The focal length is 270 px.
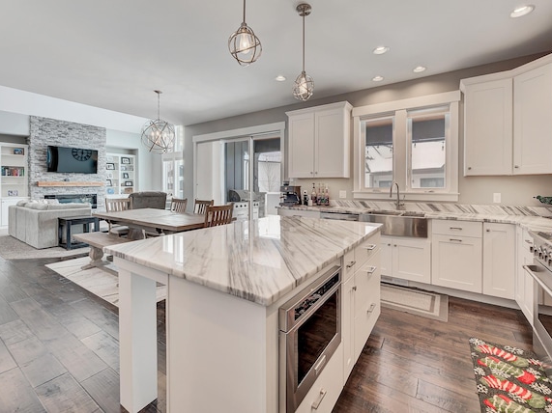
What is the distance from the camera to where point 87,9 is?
94.0 inches

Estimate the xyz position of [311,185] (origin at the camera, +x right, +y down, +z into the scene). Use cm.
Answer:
(63, -36, 462)

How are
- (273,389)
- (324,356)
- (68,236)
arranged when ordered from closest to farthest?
(273,389)
(324,356)
(68,236)

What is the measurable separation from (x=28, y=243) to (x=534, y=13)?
8.09m

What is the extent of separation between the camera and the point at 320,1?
2210 mm

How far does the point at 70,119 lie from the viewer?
8.78 meters

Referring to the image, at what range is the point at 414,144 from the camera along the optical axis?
3677 mm

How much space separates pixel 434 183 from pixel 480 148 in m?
0.69

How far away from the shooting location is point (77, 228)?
5463mm

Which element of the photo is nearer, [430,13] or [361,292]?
[361,292]

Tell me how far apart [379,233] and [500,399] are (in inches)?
47.4

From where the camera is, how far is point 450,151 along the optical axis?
3.37m

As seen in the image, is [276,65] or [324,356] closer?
[324,356]

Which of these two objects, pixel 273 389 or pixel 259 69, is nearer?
pixel 273 389

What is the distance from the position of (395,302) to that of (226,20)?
328cm

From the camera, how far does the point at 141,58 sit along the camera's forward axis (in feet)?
10.6

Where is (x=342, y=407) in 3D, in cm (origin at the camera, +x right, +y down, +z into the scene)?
(37, 112, 148)

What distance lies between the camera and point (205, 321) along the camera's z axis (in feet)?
3.27

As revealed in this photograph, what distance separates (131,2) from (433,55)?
121 inches

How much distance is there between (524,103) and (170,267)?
11.9 ft

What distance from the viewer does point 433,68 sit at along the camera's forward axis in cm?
328

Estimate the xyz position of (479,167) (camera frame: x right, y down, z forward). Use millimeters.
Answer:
(2345, -451, 3023)

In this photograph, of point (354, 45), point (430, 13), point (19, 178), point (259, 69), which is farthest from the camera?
point (19, 178)
